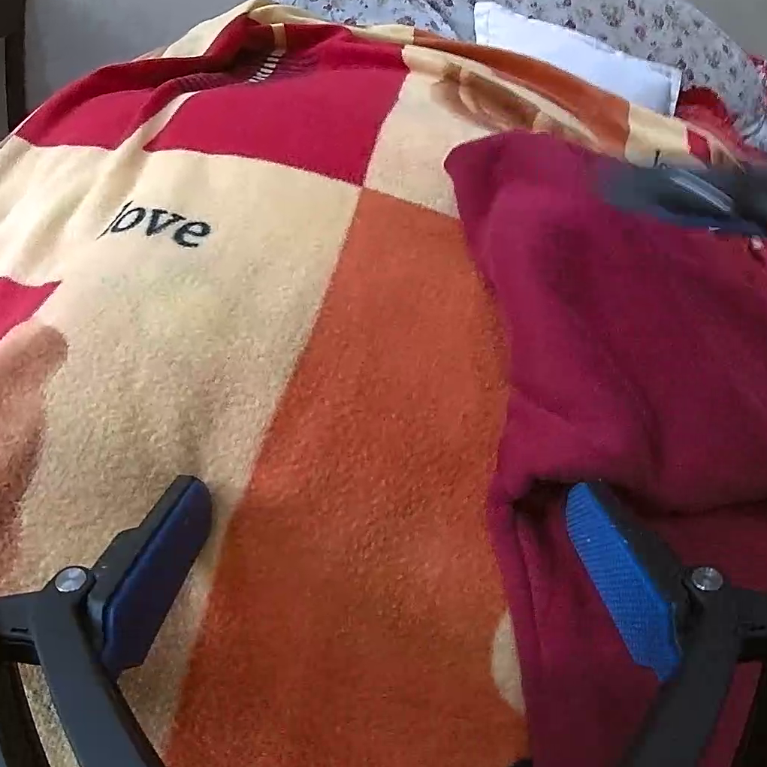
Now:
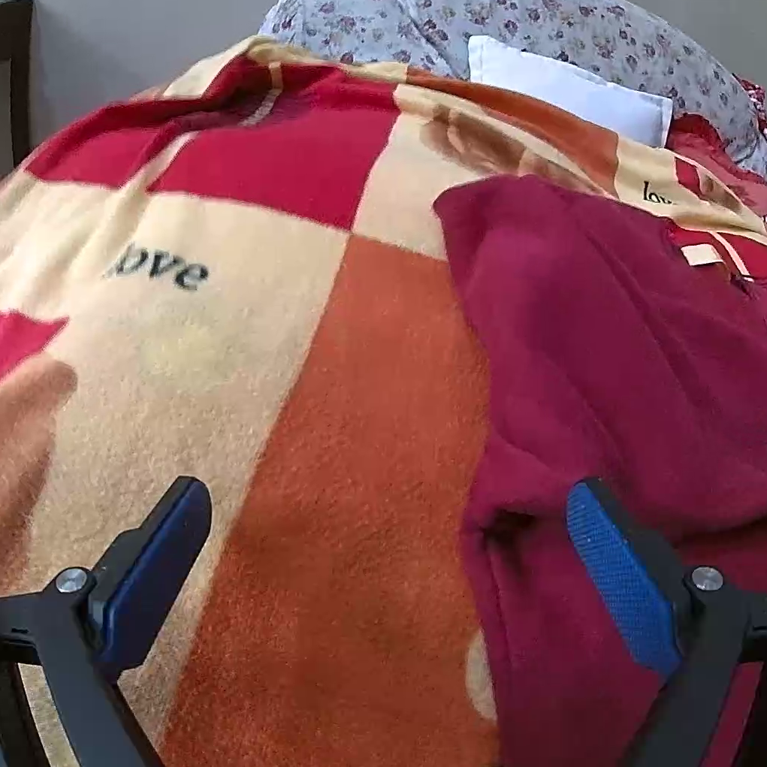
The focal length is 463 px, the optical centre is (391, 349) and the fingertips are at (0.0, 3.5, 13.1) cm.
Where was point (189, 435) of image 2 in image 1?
[191, 409]
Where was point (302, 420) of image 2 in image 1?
[312, 388]
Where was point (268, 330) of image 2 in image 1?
[275, 290]
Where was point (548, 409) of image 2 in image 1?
[576, 372]
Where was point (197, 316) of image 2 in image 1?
[197, 275]
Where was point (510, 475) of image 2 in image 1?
[541, 441]
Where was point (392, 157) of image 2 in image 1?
[402, 114]
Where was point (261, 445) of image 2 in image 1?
[267, 419]
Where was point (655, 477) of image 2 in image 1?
[685, 446]
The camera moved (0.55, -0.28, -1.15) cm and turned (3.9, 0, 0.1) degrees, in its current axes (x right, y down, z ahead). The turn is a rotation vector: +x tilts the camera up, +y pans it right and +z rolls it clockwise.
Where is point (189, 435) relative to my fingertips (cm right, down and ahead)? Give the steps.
In image 1: (191, 409)
Lens distortion: too large to triangulate
Depth by eye ≈ 12.8 cm
Right of the camera ≈ -6.1 cm
Down from the camera ≈ 2.6 cm
Offset = (right, down, depth) - fingertips = (-6.1, 2.6, 12.8) - (0.0, 3.5, 13.1) = (-6.1, -0.9, -0.3) cm
If I closed now, would that point be between the fingertips? no
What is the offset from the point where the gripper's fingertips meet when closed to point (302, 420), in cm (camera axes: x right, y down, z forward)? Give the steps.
In image 1: (312, 388)
Lens distortion: too large to triangulate
Depth by eye ≈ 14.6 cm
Right of the camera = (x - centre x) * depth / focal length = (302 - 391) * 14.6 / 463 = -2.8 cm
Down from the camera = (y - centre y) * depth / focal length = (420 - 349) * 14.6 / 463 = 2.2 cm
Offset = (right, down, depth) - fingertips = (-2.8, 2.2, 14.6) - (0.0, 3.5, 13.1) = (-2.8, -1.3, 1.5) cm
If I closed now, would that point be between the fingertips? no
